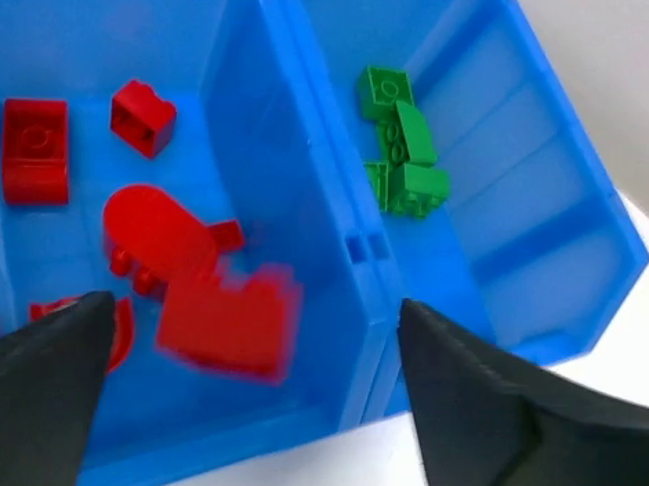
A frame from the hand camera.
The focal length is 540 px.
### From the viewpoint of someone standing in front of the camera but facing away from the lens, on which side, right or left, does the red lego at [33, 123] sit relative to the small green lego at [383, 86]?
Left

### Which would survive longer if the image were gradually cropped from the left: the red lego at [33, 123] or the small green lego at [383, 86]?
The small green lego

